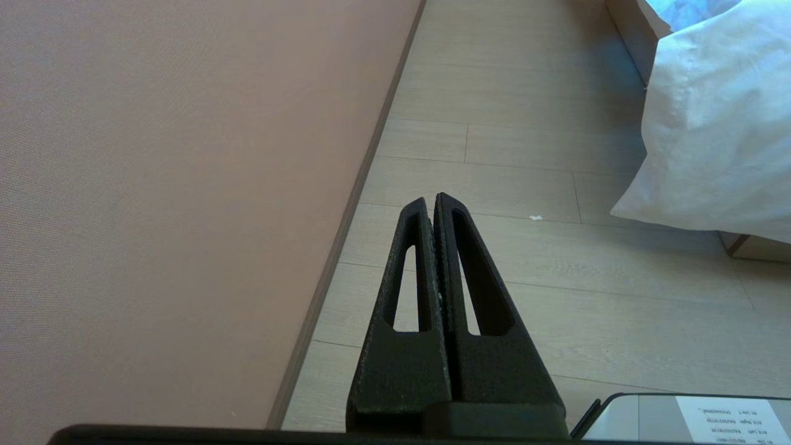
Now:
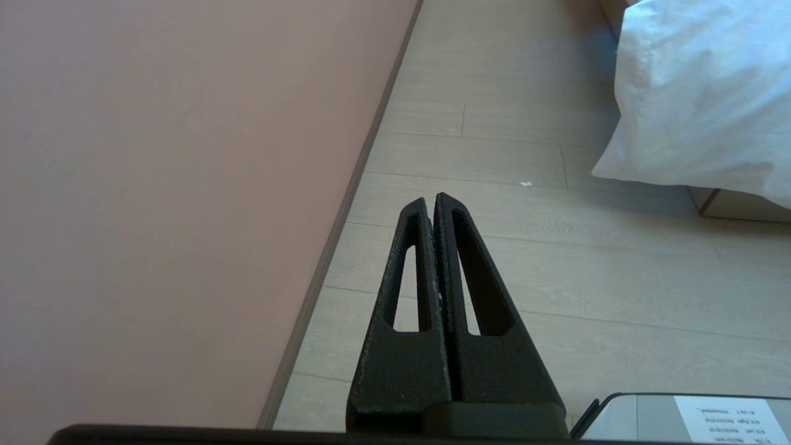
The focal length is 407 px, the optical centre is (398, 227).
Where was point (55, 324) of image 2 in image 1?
out of view
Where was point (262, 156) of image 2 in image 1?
[233, 220]
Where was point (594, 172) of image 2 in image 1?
[614, 211]
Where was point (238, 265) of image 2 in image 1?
[202, 355]
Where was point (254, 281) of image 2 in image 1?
[225, 364]
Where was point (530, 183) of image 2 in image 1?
[540, 216]
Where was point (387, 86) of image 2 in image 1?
[385, 105]
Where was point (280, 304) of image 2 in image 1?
[260, 377]
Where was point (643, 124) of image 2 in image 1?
[674, 168]
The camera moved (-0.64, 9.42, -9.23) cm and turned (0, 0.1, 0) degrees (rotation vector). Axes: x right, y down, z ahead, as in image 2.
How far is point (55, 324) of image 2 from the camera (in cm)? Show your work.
In image 1: out of view, so can't triangulate
Estimated depth ≈ 29.5 cm
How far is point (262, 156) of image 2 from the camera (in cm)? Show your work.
In image 1: (233, 220)
Lens distortion: small
With the camera's turn undone = (233, 220) rotated by (0, -0.1, 0) degrees = (232, 220)
Parallax in y = 220 - 156 = 64 px
Pixels from centre = 220 - 227 = -7 px
Depth = (focal length × move down - pixels from centre × move ahead) / parallax = (407 × 9.42 - (-7) × (-9.23)) / 64 = (3833.94 - 64.61) / 64 = 3769.33 / 64 = 58.9 cm
